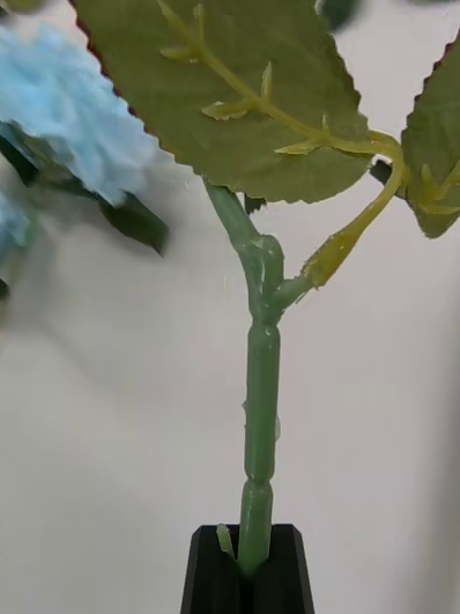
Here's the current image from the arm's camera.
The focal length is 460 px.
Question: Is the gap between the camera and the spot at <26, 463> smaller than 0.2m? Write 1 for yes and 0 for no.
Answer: 0

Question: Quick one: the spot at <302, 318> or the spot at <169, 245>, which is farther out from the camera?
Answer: the spot at <169, 245>

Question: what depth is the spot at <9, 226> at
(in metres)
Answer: 0.36m

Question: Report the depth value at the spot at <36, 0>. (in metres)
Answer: 0.43m

